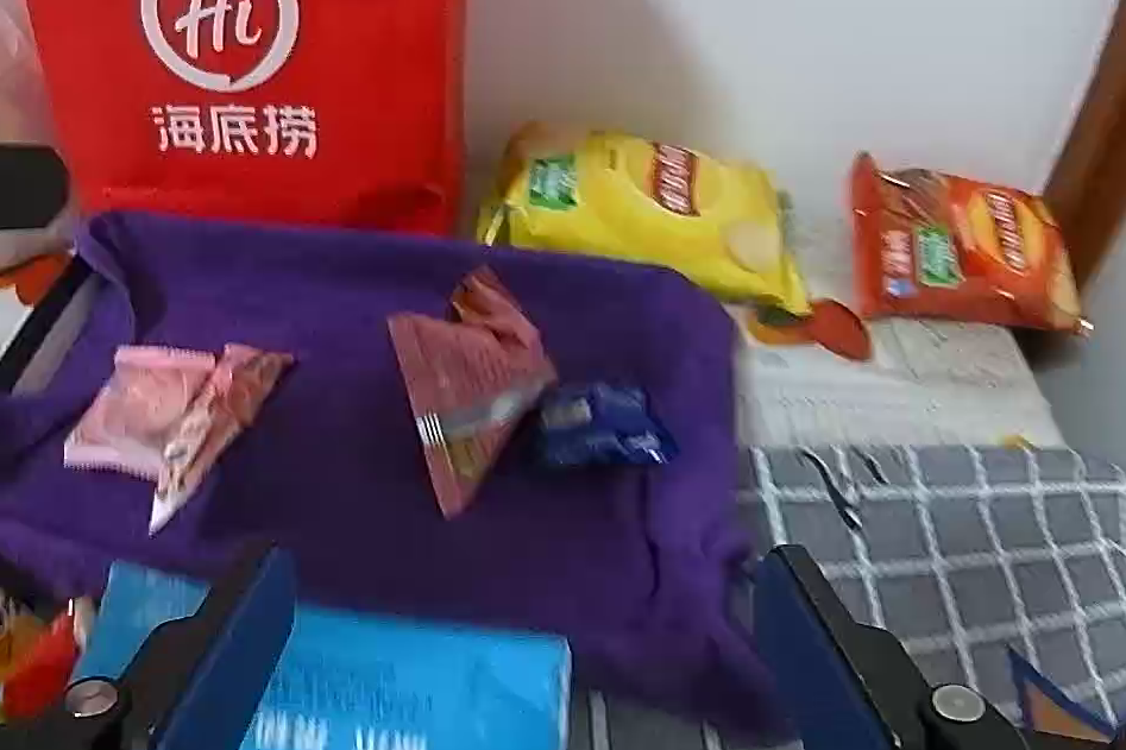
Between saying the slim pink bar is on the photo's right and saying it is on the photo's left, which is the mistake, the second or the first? The first.
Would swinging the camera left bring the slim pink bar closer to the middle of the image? Yes.
